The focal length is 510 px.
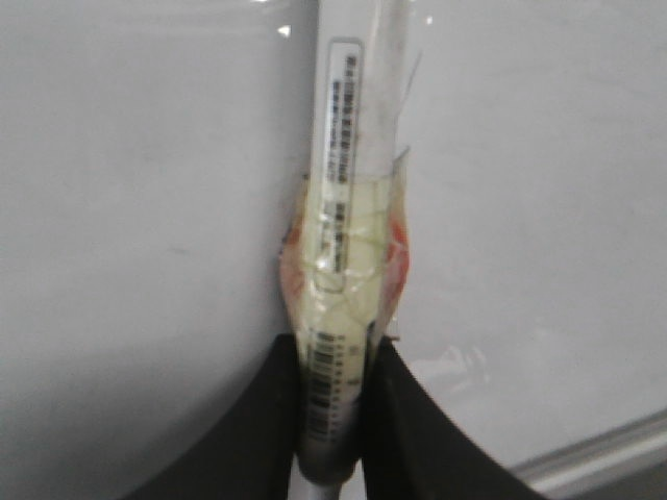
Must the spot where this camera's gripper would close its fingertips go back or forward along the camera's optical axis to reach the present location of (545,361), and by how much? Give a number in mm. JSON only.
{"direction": "forward", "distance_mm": 34}

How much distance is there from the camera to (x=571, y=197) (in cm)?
13.2

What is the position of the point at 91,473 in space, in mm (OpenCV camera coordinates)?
(-59, 60, 127)

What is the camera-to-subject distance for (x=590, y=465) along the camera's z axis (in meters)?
0.169

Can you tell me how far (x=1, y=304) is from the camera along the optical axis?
112mm

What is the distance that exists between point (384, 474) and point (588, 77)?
0.099 metres

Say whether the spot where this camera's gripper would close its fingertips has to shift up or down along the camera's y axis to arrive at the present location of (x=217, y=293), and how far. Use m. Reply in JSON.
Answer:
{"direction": "up", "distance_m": 0.019}

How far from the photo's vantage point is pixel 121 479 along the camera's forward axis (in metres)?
0.129

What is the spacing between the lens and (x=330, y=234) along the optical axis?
88 millimetres

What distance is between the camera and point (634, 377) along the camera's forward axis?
16.1 cm

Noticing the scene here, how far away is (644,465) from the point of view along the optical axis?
0.567 feet

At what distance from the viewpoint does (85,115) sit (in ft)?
0.338

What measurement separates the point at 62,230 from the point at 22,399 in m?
0.042

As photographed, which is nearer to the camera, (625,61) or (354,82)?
(354,82)

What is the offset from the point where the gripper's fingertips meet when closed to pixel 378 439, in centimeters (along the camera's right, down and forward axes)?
(0.8, 0.3, -2.7)

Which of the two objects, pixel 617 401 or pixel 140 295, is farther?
pixel 617 401

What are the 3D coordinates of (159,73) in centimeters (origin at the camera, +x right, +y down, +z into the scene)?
(-3.4, -3.1, 10.2)

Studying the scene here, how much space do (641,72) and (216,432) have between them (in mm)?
123

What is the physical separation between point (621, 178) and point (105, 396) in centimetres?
13.7

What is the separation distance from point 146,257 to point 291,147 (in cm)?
3.9

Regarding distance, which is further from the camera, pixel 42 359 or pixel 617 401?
pixel 617 401

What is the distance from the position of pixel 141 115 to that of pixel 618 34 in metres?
0.108

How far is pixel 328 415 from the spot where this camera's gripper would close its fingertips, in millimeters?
21

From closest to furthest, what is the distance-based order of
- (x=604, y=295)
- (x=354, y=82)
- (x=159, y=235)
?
(x=354, y=82), (x=159, y=235), (x=604, y=295)

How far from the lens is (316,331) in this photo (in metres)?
0.092

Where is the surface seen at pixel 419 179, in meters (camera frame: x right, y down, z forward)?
(0.020, -0.012, 0.122)

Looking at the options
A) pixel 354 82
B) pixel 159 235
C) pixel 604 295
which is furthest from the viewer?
pixel 604 295
